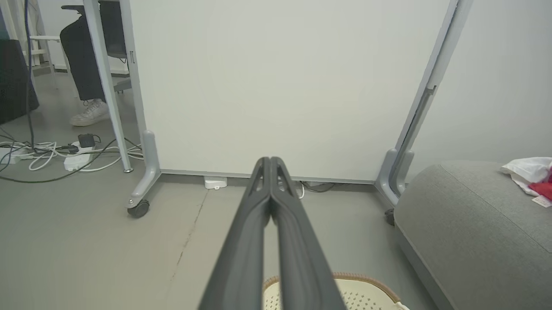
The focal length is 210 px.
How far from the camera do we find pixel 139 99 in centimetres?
70.9

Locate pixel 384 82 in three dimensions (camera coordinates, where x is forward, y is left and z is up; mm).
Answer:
(727, -379, 233)

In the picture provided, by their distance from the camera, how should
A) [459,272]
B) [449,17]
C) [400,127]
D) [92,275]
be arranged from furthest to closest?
[400,127], [449,17], [92,275], [459,272]

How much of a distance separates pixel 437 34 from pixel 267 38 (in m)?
0.552

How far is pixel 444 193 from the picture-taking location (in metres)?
0.503

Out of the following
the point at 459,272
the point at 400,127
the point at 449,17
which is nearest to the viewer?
the point at 459,272

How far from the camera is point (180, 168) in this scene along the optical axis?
33.36 inches

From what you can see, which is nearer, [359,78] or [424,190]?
[424,190]

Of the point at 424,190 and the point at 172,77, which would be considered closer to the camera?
the point at 424,190

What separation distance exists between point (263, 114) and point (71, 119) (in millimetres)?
1417

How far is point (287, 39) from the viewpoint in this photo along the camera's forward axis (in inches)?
25.59

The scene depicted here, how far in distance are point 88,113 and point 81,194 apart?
84.1 cm

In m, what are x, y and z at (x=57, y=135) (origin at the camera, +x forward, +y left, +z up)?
(1.201, 1.311, 0.081)

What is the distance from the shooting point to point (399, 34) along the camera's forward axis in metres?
0.658

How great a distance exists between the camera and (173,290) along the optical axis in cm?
51.8

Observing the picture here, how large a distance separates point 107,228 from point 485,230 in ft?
3.264

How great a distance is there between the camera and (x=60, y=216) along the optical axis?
672 mm

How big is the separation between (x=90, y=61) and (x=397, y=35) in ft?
5.256

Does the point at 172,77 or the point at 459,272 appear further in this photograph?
the point at 172,77

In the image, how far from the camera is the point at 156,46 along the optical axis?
0.640m

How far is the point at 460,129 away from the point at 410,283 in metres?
0.633

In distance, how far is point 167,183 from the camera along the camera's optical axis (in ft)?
2.909

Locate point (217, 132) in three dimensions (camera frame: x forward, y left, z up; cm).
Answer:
(78.4, 21.9, 6.0)
